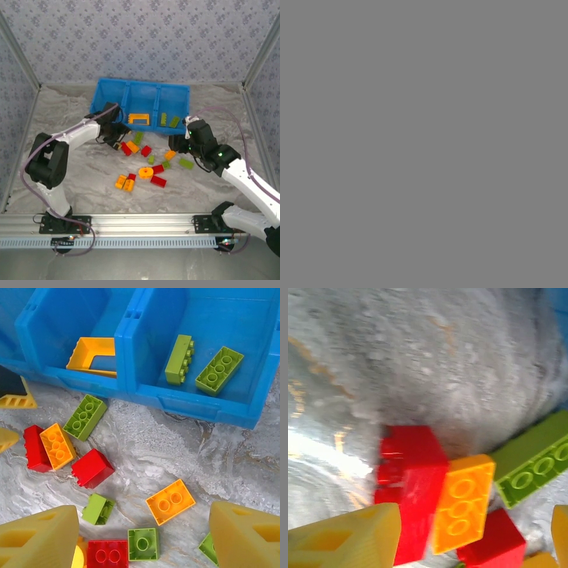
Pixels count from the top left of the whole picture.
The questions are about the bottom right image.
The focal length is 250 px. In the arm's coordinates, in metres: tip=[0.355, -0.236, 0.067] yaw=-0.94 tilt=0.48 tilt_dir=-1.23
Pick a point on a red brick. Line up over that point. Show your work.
Red brick: at (411, 484)
Going straight down, the gripper lands at: (446, 472)
Gap right in the image ≈ -0.016 m
Gap up in the image ≈ -0.001 m
Image right, in the arm's axes = (cos(yaw), sin(yaw)) = (cos(-0.94), sin(-0.94)) = (0.590, -0.808)
Image up, in the arm's axes = (-sin(yaw), cos(yaw)) = (0.808, 0.590)
Move = gap right * image right + gap up * image up = -0.016 * (0.590, -0.808) + (-0.001) * (0.808, 0.590) = (-0.010, 0.012) m
Target = tip + move = (0.355, -0.236) + (-0.010, 0.012) = (0.345, -0.224) m
Distance to move = sqrt((-0.010)^2 + 0.012^2) = 0.016 m
Lined up before the move (within 0.02 m)? 0.016 < 0.02, so yes
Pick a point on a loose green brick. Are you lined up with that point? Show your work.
Loose green brick: at (542, 465)
Going straight down, the gripper lands at: (446, 472)
Gap right in the image ≈ 0.066 m
Gap up in the image ≈ -0.033 m (as if seen from straight overhead; perspective puts the point's pixel above the landing spot)
Image right, in the arm's axes = (cos(yaw), sin(yaw)) = (cos(-0.94), sin(-0.94)) = (0.590, -0.808)
Image up, in the arm's axes = (-sin(yaw), cos(yaw)) = (0.808, 0.590)
Move = gap right * image right + gap up * image up = 0.066 * (0.590, -0.808) + (-0.033) * (0.808, 0.590) = (0.012, -0.073) m
Target = tip + move = (0.355, -0.236) + (0.012, -0.073) = (0.367, -0.309) m
Distance to move = sqrt(0.012^2 + (-0.073)^2) = 0.074 m
Lined up (within 0.02 m)? 0.074 >= 0.02, so no
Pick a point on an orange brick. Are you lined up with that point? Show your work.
Orange brick: at (463, 506)
Going straight down, the gripper lands at: (446, 472)
Gap right in the image ≈ 0.010 m
Gap up in the image ≈ -0.038 m
Image right, in the arm's axes = (cos(yaw), sin(yaw)) = (cos(-0.94), sin(-0.94)) = (0.590, -0.808)
Image up, in the arm's axes = (-sin(yaw), cos(yaw)) = (0.808, 0.590)
Move = gap right * image right + gap up * image up = 0.010 * (0.590, -0.808) + (-0.038) * (0.808, 0.590) = (-0.025, -0.030) m
Target = tip + move = (0.355, -0.236) + (-0.025, -0.030) = (0.330, -0.266) m
Distance to move = sqrt((-0.025)^2 + (-0.030)^2) = 0.039 m
Lined up (within 0.02 m)? 0.039 >= 0.02, so no
